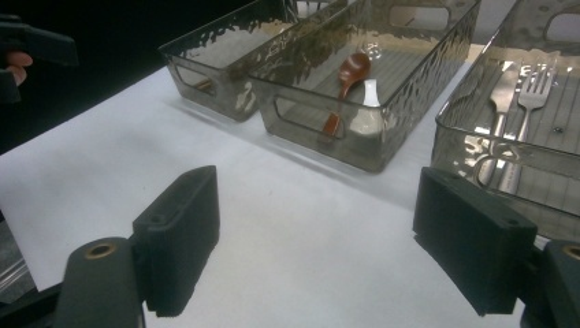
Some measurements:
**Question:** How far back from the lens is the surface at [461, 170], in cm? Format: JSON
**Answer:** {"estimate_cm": 21.4}

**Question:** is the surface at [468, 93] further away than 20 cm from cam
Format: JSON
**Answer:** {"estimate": true}

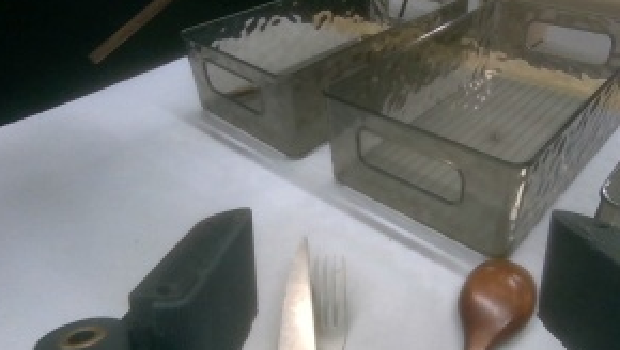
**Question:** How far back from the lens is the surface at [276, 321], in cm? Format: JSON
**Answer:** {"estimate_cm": 27.1}

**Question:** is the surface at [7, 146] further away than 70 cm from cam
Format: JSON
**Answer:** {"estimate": false}

